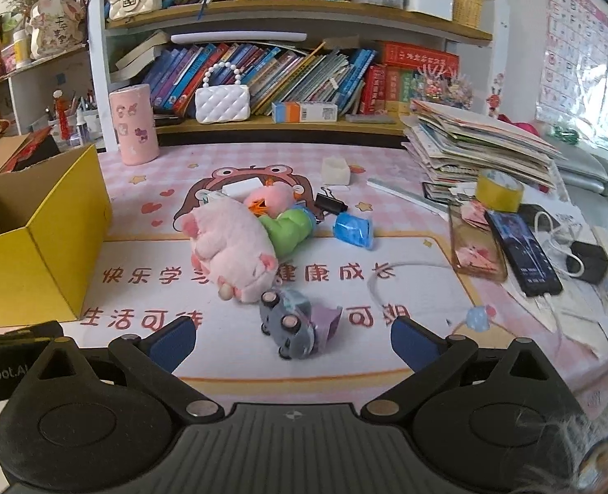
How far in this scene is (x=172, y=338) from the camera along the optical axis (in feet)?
0.344

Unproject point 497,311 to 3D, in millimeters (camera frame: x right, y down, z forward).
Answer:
(223, 74, 298)

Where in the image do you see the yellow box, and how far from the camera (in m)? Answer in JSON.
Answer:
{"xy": [43, 236], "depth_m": 0.207}

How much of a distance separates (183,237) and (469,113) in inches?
24.03

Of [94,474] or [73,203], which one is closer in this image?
[94,474]

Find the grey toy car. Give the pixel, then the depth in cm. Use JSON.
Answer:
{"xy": [288, 326], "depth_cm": 22.7}

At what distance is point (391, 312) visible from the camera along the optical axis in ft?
0.981

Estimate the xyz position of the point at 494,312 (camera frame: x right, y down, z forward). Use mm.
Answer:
(218, 75, 297)

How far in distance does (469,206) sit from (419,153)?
201 millimetres

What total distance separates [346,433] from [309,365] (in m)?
0.211

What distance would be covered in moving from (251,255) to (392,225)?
0.759ft

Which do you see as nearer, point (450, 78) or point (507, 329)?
point (507, 329)

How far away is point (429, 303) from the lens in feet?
1.016

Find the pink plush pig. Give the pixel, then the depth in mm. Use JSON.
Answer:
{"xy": [231, 245], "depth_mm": 279}

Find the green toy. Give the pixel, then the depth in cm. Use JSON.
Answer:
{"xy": [286, 229], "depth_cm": 33.7}

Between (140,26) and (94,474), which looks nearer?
(94,474)

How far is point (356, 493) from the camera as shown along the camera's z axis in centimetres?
3.6

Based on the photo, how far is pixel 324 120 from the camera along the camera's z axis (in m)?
0.695

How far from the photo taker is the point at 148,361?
70 mm

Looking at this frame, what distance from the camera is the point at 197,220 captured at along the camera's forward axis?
0.278 m

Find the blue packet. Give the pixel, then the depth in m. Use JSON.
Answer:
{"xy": [352, 229], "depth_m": 0.377}

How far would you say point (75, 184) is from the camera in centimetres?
28.7

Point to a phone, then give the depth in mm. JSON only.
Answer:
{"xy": [523, 255], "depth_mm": 345}
